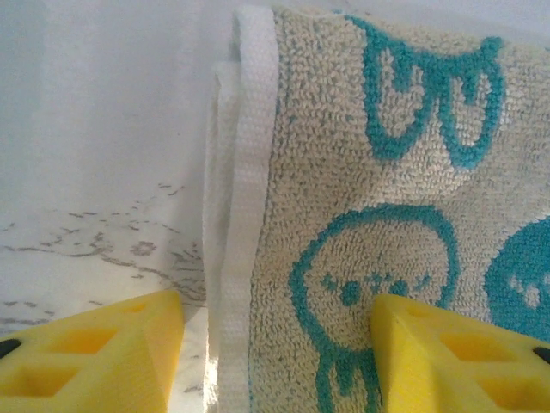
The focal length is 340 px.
| the towel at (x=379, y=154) L/R of the gripper | right |
| the towel vert. offset from the tool axis, wrist cam | up by 0.04 m |
